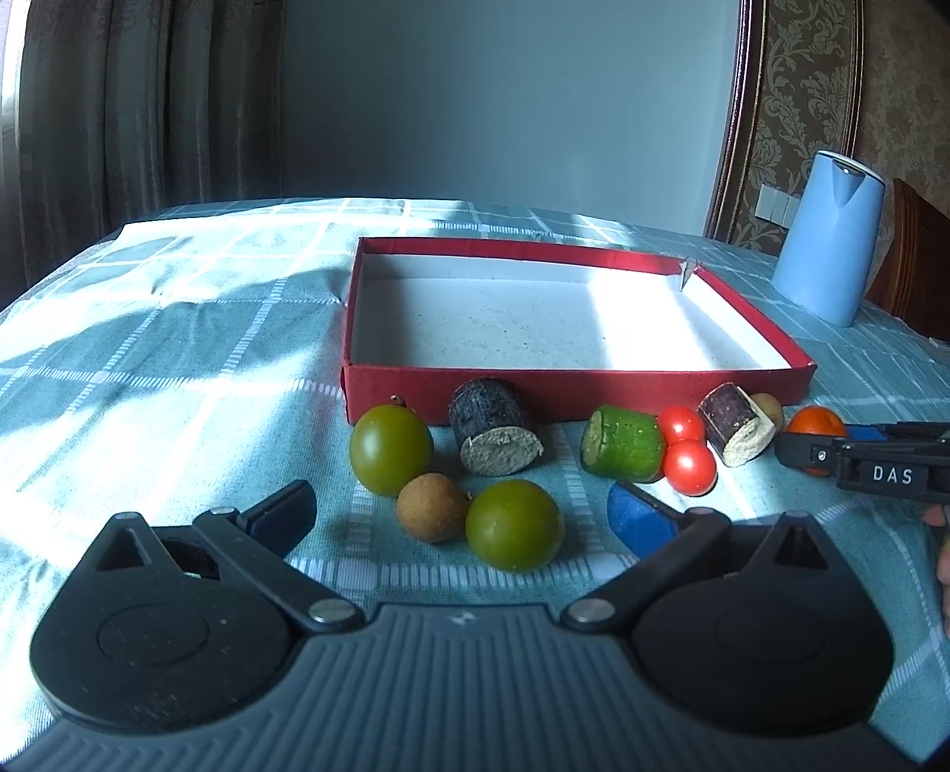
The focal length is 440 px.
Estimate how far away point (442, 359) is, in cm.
25.6
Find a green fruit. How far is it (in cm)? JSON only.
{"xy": [512, 524], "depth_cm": 13.5}
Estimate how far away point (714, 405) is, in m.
0.210
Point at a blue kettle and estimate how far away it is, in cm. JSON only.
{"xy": [823, 269], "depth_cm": 43.4}
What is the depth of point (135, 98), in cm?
52.6
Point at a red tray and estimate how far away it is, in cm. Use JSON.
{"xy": [585, 328], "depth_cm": 31.1}
